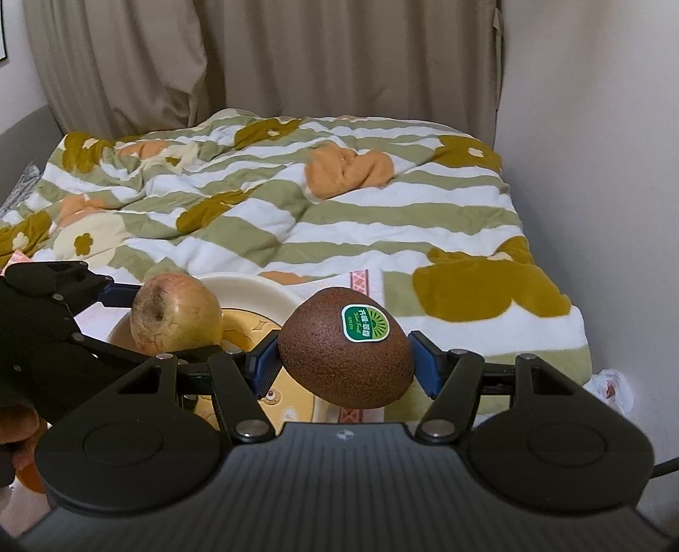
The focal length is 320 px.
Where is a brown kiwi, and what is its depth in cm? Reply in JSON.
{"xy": [346, 347], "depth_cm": 11.4}
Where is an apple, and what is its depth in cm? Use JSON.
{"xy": [175, 314], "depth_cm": 19.1}
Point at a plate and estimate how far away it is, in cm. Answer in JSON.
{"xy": [250, 288], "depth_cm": 25.4}
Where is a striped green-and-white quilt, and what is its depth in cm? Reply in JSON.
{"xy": [297, 212], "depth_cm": 67.9}
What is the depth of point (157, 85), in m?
1.031
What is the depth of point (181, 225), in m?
0.660
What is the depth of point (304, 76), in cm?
111.7
